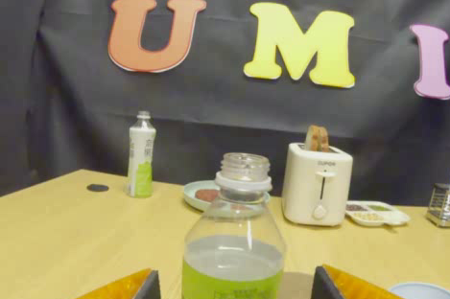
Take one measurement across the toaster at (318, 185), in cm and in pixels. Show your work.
Actual span ≈ 13.8 cm
Endpoints: (283, 181), (349, 190)
Span in pixels = sqrt((349 - 283)^2 + (190 - 181)^2) = 67 px
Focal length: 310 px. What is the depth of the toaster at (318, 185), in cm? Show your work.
Depth = focal length * actual span / span in pixels = 310 * 13.8 / 67 = 63.9 cm
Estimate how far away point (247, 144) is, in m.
0.92
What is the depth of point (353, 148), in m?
0.93
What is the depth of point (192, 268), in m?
0.15
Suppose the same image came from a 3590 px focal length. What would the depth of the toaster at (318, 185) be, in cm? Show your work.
Depth = focal length * actual span / span in pixels = 3590 * 13.8 / 67 = 739.4 cm
